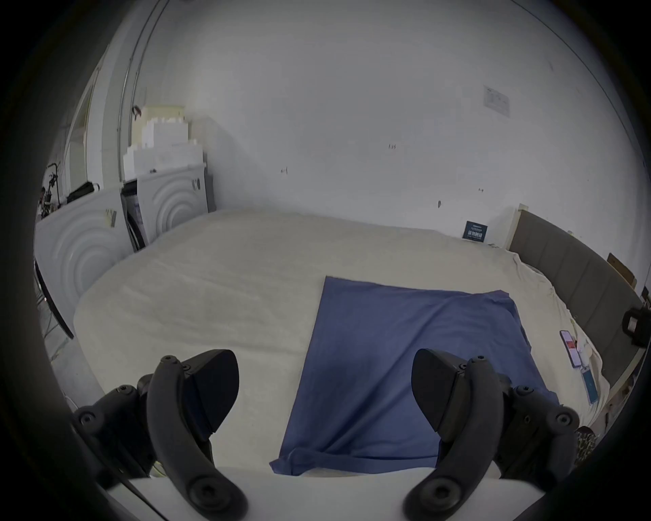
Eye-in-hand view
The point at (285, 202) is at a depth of 121.7 centimeters.
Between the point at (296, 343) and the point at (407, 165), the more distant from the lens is the point at (407, 165).
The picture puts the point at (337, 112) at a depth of 88.6 centimeters.
